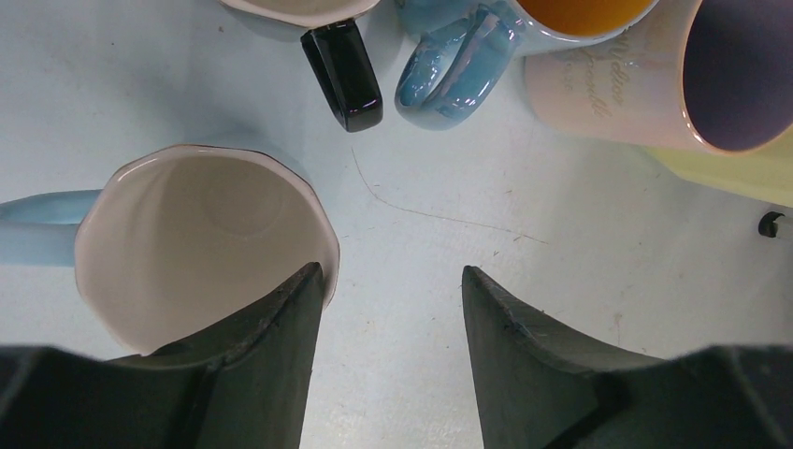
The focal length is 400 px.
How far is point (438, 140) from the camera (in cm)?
25.8
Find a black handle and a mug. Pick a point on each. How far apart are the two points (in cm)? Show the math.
Black handle: at (334, 49), depth ≈ 13.3 cm
Mug: at (651, 72), depth ≈ 16.5 cm
Gap in the image plane ≈ 12.6 cm
Depth gap = 16.5 - 13.3 = 3.2 cm
Total distance = sqrt(gap in the image plane^2 + depth gap^2) = sqrt(12.6^2 + 3.2^2) = 13.0 cm
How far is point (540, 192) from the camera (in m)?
0.290
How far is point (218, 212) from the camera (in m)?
0.226
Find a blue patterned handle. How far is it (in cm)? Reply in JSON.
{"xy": [480, 39], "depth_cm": 14.3}
